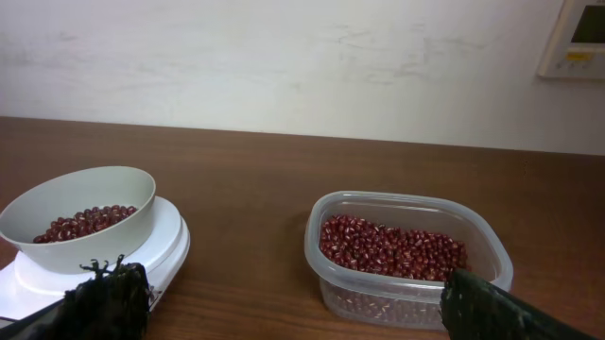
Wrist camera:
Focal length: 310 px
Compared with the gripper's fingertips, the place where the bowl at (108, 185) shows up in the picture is higher.
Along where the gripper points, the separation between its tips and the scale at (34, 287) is 11.6 centimeters.
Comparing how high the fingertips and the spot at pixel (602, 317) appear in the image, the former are higher.
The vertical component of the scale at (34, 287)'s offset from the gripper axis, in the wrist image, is 12.4 centimeters down.
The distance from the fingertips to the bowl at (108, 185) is 31.1 centimeters.
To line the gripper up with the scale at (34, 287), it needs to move 22.2 centimeters left.
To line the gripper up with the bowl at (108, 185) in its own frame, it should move 20.8 centimeters left and 8.0 centimeters down.
